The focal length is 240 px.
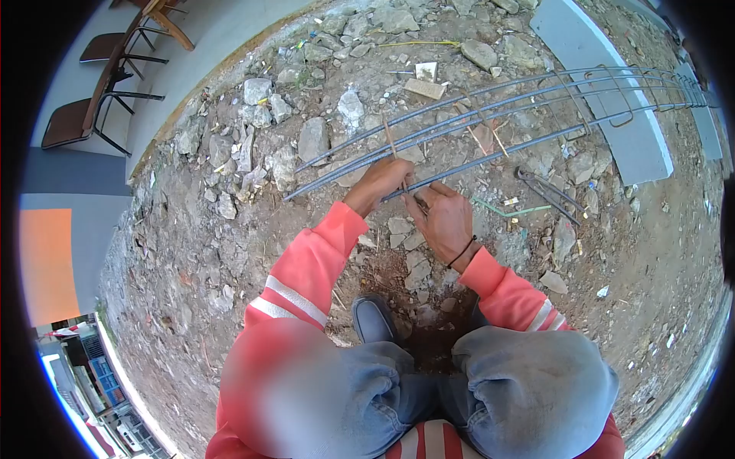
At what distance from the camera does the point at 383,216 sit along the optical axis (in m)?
0.549

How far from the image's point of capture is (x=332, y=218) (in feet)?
1.049

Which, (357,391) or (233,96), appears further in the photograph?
(233,96)

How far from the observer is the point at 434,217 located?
1.081 feet

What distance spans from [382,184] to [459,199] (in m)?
0.114

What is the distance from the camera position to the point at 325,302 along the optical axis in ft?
0.996

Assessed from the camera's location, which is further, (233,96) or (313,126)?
(233,96)

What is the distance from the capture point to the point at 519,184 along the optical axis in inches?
19.55

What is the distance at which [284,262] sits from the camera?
0.300m

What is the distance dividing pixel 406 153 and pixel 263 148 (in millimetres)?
446

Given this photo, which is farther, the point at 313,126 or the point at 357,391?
the point at 313,126

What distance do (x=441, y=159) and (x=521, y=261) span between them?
1.042 ft

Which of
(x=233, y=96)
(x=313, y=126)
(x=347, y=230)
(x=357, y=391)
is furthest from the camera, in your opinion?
(x=233, y=96)

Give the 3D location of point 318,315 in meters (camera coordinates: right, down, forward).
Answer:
(-0.083, 0.112, 0.294)

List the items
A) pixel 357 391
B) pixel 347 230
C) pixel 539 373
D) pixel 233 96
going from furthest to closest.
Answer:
pixel 233 96, pixel 347 230, pixel 357 391, pixel 539 373

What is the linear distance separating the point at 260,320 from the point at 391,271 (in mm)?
351

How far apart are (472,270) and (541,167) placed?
389 mm

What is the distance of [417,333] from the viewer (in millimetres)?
557

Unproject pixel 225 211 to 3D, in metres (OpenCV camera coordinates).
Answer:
(-0.532, -0.072, 0.675)

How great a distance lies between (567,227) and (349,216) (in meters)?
0.556

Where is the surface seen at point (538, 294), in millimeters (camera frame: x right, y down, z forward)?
(251, 99, 303)

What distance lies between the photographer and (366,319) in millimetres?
526

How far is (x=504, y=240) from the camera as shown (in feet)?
1.640
